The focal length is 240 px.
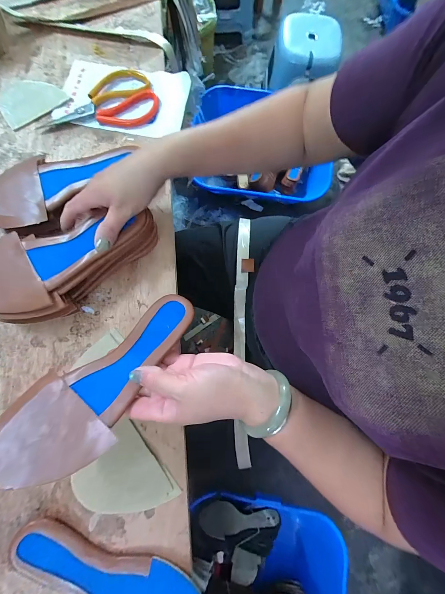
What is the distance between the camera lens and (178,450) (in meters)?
0.306

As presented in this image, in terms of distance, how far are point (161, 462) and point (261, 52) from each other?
6.039 ft

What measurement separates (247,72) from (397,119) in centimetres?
151.0

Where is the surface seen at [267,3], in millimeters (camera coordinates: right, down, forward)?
(246, -1602, 1263)

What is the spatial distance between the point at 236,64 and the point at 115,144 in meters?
1.360

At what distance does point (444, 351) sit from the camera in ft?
0.489

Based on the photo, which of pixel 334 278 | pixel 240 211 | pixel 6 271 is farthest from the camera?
pixel 240 211

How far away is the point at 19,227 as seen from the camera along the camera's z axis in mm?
323

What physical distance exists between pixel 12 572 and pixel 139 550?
0.138 meters

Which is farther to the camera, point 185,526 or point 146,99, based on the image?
point 146,99

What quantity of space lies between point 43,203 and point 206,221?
824mm

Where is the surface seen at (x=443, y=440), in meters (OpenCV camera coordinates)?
(0.132, 0.085, 0.148)

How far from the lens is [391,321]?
0.572 ft

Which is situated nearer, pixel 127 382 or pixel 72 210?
pixel 127 382

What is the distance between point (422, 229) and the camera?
160 mm

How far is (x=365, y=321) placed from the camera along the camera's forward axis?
0.186 m

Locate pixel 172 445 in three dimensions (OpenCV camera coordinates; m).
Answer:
(-0.062, 0.184, 0.309)

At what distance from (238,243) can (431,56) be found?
365 millimetres

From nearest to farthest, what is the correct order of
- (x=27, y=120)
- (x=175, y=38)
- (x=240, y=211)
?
1. (x=27, y=120)
2. (x=175, y=38)
3. (x=240, y=211)

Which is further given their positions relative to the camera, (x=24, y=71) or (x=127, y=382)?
(x=24, y=71)

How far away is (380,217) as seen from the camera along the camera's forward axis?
0.173 m

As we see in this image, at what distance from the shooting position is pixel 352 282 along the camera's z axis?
191 millimetres

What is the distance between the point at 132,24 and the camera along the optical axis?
0.425 metres
